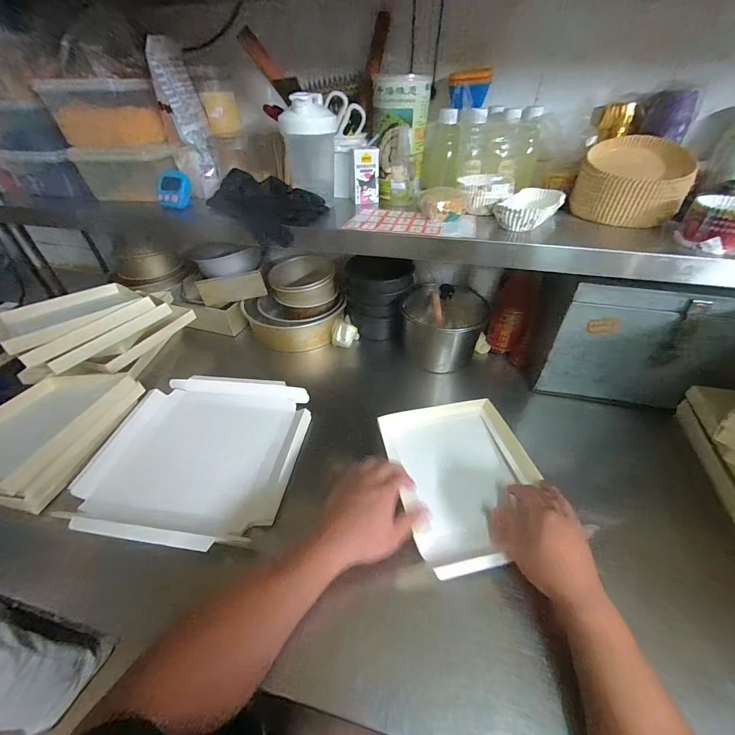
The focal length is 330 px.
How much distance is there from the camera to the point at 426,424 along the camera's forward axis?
2.069 feet

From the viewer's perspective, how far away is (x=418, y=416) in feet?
2.108

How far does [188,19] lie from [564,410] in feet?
3.577

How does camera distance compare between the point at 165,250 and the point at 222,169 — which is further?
the point at 165,250

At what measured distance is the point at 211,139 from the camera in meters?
0.627

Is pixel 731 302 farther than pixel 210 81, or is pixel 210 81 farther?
pixel 210 81

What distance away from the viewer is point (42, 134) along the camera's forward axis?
635 millimetres

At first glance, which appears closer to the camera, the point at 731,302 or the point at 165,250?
the point at 731,302

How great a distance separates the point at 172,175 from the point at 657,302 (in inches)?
32.69

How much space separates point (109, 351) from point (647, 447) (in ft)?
3.414

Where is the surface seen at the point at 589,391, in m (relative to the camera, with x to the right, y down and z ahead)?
(0.442, 0.047, 0.665)

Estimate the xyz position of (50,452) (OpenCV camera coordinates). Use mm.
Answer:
(-451, 121, 476)

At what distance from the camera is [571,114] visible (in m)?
0.543

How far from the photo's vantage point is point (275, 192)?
619 mm

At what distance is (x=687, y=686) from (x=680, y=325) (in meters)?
0.474

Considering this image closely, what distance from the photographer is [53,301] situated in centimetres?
75.5

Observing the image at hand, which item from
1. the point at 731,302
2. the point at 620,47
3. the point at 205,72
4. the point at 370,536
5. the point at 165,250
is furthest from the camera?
the point at 165,250

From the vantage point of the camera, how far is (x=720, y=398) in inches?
20.94

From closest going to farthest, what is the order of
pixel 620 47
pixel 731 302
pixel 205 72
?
pixel 731 302
pixel 620 47
pixel 205 72

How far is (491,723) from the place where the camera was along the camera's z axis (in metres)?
0.344

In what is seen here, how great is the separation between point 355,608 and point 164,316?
0.657 meters

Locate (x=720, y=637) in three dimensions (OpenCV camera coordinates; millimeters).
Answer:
(414, 317, 393)

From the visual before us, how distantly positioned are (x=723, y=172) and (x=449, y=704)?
2.857ft
